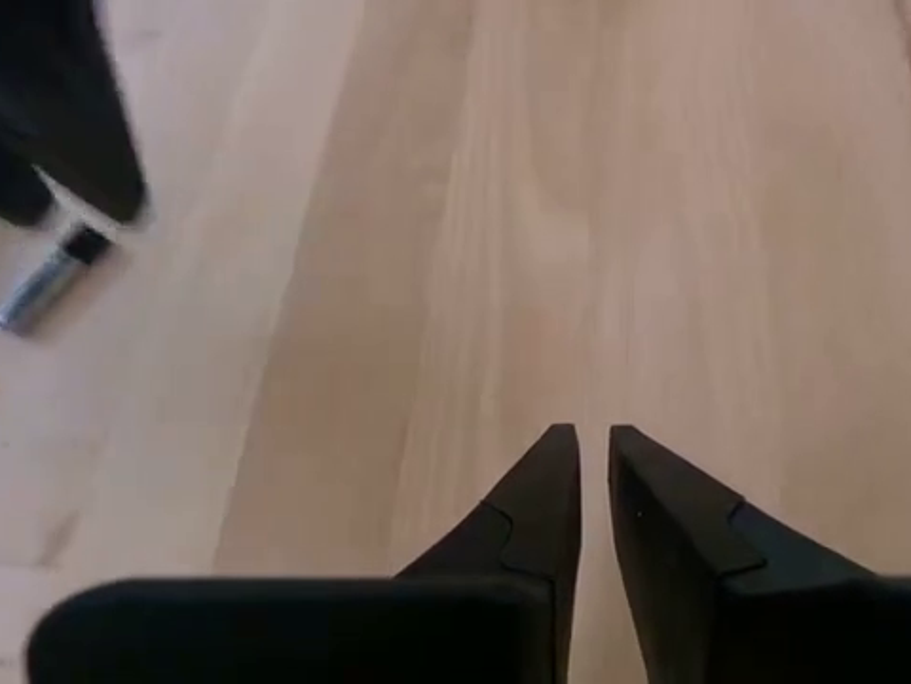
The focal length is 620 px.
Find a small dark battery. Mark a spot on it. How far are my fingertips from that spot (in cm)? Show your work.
Where the fingertips would meet: pixel (603, 456), depth ≈ 11.0 cm
Small dark battery: pixel (16, 314), depth ≈ 20.8 cm
Forward = object depth - fingertip depth = 20.8 - 11.0 = 9.8 cm
Right of the fingertips ≈ -19.2 cm
Down from the fingertips ≈ -3.1 cm
Distance = sqrt(forward^2 + right^2 + down^2) = sqrt(9.8^2 + (-19.2)^2 + (-3.1)^2) = 21.8 cm
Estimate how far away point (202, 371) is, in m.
0.183
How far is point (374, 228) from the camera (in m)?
0.194
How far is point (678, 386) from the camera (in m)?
0.154
